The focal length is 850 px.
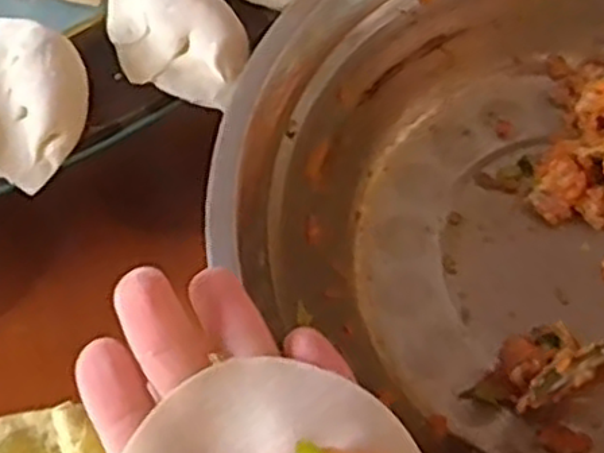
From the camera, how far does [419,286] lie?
1.073 feet

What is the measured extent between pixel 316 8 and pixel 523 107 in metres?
0.105

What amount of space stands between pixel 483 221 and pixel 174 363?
163mm

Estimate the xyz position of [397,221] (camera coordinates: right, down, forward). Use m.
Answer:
(0.038, -0.002, 0.337)

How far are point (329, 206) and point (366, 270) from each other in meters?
0.029

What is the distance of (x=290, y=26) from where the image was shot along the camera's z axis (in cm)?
29.6

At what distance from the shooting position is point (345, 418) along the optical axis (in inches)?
8.05

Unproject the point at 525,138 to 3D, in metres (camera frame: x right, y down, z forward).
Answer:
(0.094, -0.037, 0.348)

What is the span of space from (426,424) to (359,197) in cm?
9.1

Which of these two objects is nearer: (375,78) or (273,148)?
(273,148)

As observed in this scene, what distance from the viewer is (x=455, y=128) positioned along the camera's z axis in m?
0.350

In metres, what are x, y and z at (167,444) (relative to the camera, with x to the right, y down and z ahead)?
(-0.030, 0.050, 0.205)

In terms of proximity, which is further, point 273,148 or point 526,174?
point 526,174

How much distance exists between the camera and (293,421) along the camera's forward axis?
0.203 meters

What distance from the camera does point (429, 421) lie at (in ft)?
0.992

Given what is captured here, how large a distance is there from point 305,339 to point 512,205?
149 millimetres

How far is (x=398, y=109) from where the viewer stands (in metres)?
0.343

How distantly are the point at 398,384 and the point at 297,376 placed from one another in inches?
4.36

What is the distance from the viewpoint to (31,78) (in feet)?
0.994

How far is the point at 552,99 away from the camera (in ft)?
1.148
